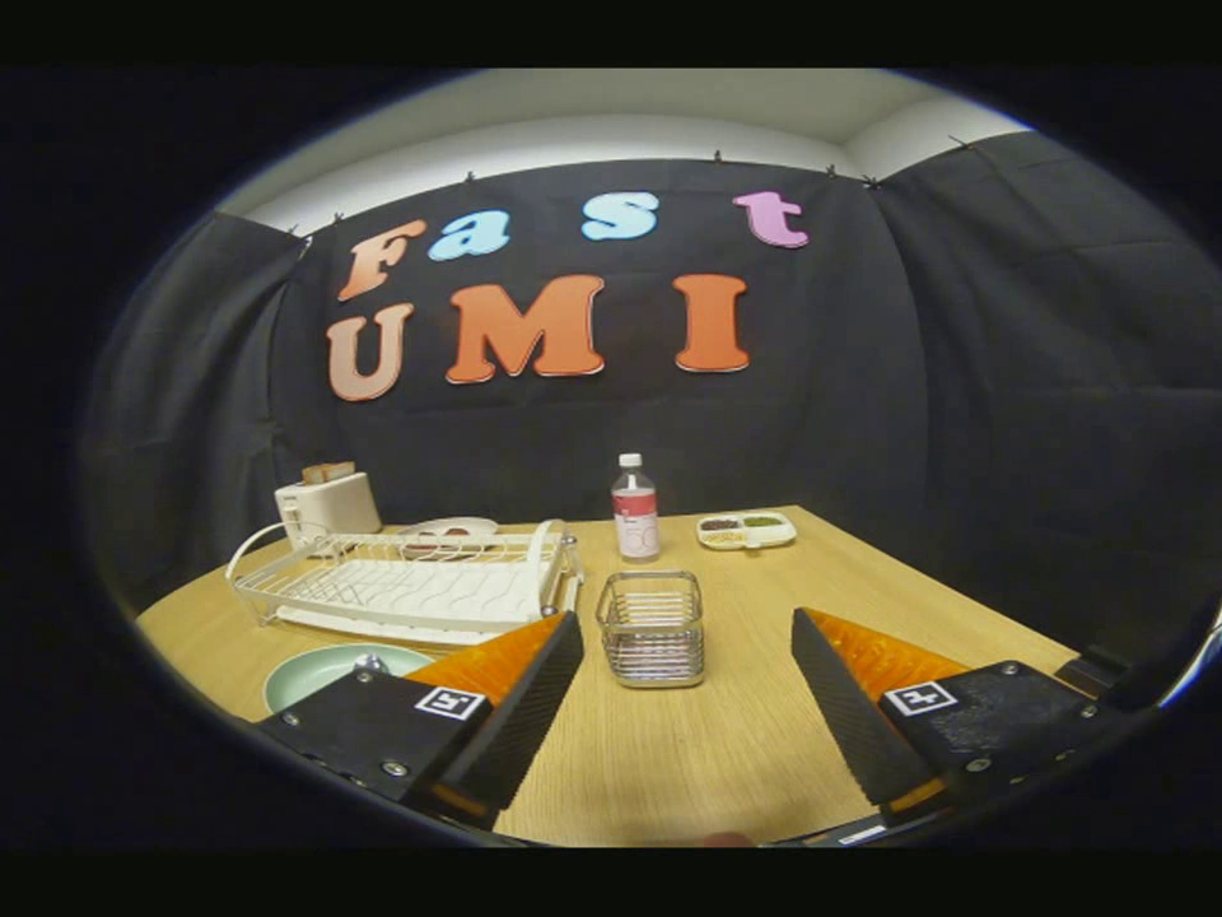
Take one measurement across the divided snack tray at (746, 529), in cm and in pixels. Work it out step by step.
True size ≈ 16.4 cm
Edge pixels: (696, 532), (794, 529)
Size in the image = sqrt((794 - 696)^2 + (532 - 529)^2) = 98 px
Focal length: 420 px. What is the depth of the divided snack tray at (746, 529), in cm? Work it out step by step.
Depth = focal length * true size / size in the image = 420 * 16.4 / 98 = 70.3 cm
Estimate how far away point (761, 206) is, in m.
0.797
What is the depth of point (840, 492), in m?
0.888
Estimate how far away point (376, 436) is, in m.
0.826
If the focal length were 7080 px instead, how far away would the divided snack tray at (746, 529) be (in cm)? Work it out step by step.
Depth = focal length * true size / size in the image = 7080 * 16.4 / 98 = 1184.8 cm
